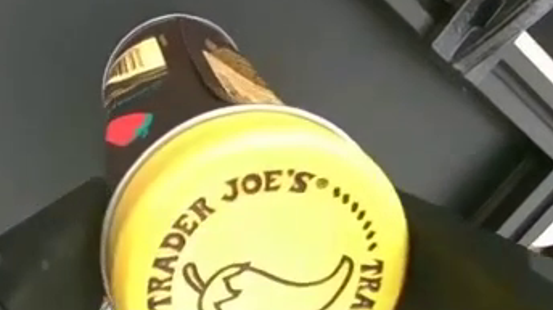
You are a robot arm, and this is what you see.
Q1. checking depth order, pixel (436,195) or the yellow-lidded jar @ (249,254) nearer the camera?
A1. the yellow-lidded jar @ (249,254)

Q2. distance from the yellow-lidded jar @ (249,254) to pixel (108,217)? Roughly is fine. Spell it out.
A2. twenty-four millimetres

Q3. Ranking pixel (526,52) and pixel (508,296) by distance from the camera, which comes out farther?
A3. pixel (526,52)

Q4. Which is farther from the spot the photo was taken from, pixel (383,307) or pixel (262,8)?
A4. pixel (262,8)

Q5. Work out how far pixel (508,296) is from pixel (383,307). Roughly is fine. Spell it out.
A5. twenty-seven millimetres

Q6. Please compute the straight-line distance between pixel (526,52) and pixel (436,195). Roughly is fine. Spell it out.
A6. sixty-seven millimetres

